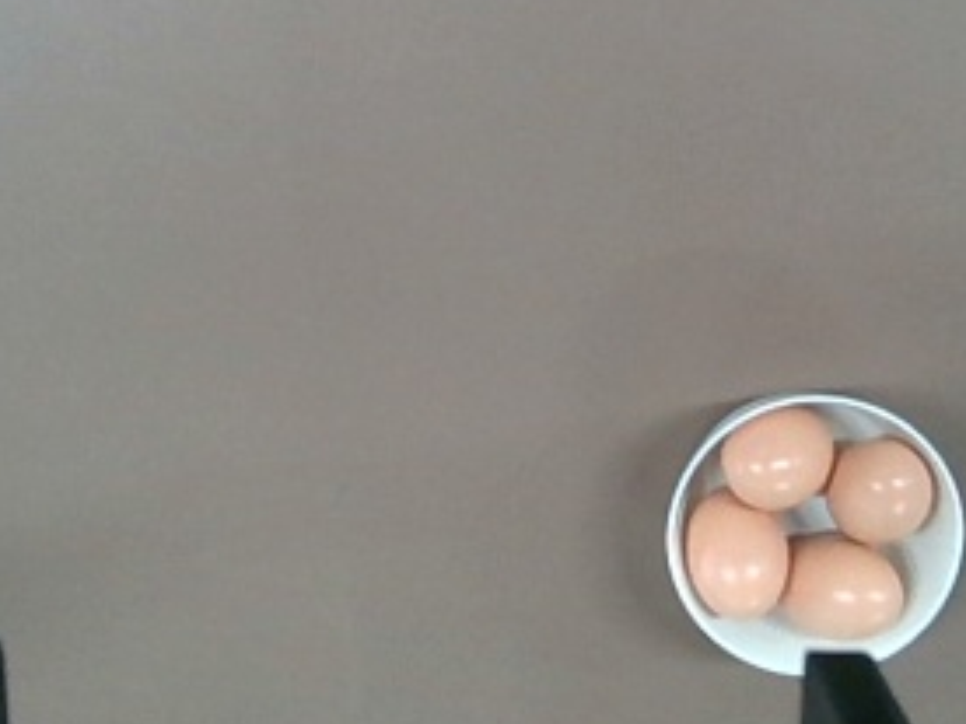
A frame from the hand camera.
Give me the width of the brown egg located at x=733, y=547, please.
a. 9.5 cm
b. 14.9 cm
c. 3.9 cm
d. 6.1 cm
c
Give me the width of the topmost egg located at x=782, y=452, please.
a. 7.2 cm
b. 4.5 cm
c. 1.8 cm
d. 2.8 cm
b
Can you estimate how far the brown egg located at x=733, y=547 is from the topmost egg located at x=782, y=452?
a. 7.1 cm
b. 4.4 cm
b
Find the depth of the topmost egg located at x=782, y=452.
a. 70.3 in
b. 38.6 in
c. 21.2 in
c
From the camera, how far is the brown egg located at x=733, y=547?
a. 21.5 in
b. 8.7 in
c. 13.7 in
a
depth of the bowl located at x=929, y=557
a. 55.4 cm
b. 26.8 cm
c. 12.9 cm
a
